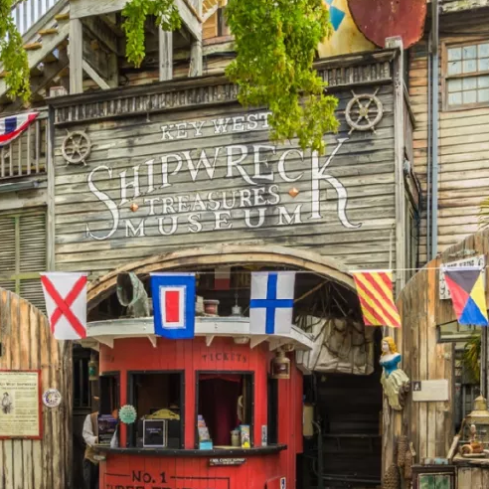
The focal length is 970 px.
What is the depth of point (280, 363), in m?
12.47
